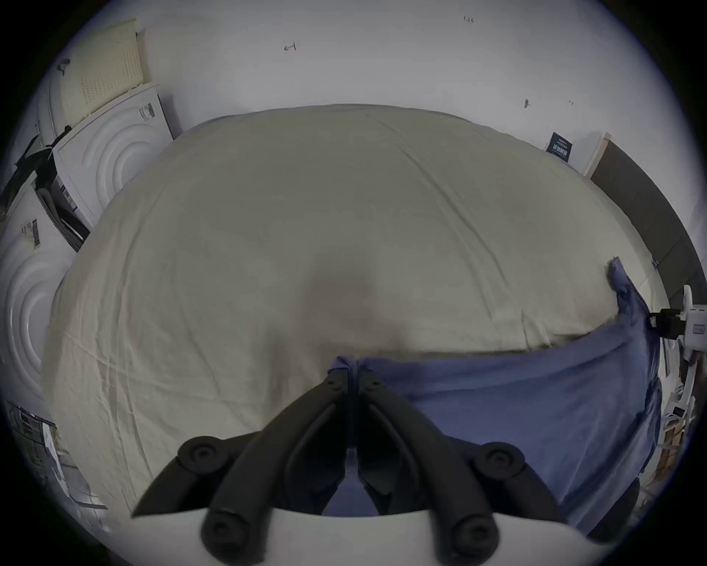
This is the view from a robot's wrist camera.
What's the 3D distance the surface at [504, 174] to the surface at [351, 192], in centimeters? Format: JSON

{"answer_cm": 31.8}

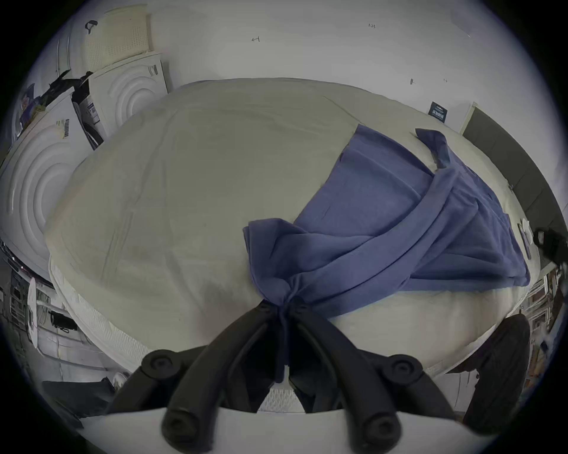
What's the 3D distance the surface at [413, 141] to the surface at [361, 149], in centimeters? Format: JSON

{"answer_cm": 23.1}

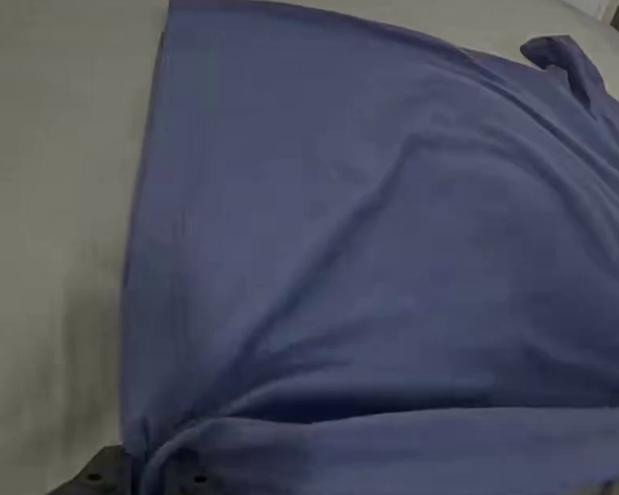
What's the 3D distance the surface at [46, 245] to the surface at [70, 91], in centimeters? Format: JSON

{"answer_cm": 13.8}

